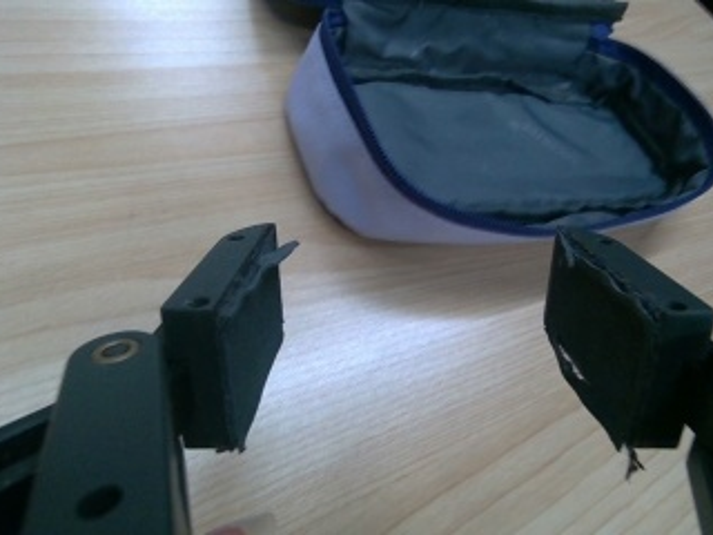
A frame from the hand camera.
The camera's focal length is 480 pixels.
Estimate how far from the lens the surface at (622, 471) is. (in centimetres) Around 17.9 cm.
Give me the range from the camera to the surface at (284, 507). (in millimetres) Roughly 144 mm from the viewpoint.
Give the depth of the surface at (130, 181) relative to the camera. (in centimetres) About 18.6 cm from the camera.
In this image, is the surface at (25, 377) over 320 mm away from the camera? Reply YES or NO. NO.
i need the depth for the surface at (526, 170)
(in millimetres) Roughly 243 mm from the viewpoint.
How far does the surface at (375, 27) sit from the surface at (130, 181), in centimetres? approx 14.0 cm
